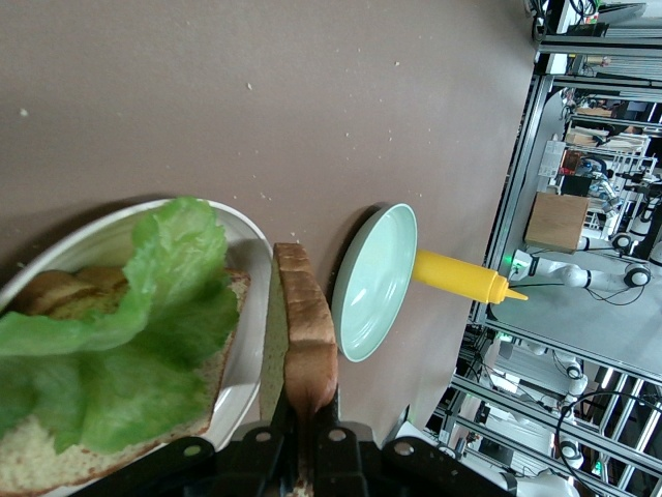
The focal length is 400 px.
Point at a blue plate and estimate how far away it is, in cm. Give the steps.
Position in the image: (378, 263)
Opposite edges: (347, 357), (398, 204)
Span in pixels = √((398 − 347)² + (357 − 204)²) = 161 px
Real span ≈ 19.3 cm
Distance = focal length × real span / span in pixels = 400 × 19.3 / 161 = 48.0 cm
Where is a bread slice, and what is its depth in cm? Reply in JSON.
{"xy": [33, 470], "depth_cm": 18.0}
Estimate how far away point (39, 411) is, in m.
0.164
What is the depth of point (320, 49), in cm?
30.7
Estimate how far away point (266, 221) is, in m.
0.309
